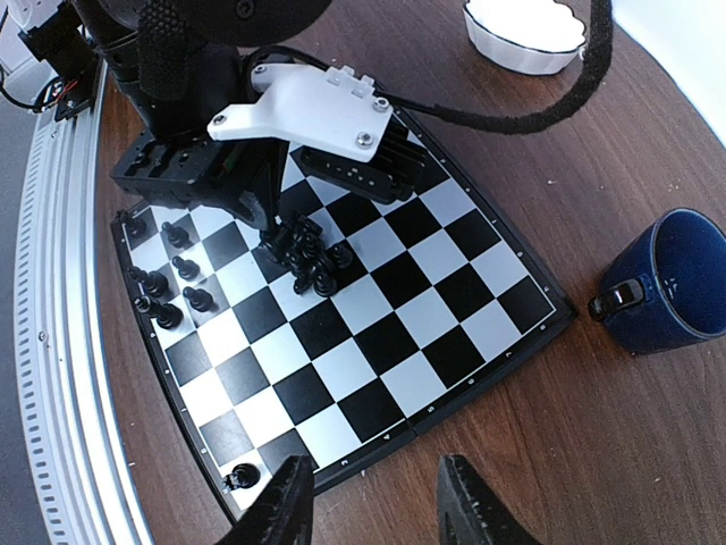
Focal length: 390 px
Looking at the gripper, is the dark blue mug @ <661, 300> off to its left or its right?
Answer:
The dark blue mug @ <661, 300>? right.
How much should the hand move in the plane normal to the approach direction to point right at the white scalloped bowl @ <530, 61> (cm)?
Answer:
It's 15.9 cm right and 14.7 cm up in the gripper's frame.
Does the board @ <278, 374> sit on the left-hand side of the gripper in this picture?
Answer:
Yes
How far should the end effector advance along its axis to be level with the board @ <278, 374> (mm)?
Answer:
It's 133 mm.
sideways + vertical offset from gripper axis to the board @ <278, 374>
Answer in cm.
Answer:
In gripper coordinates, pointing the fingers straight at the board @ <278, 374> calls for a shift of 6.2 cm left and 7.4 cm down.
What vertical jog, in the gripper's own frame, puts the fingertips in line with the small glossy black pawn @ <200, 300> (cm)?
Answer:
Shift 3.6 cm down.
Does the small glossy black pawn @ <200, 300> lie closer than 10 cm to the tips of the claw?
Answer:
No
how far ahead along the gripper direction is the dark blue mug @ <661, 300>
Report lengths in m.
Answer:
Around 0.095 m to go.
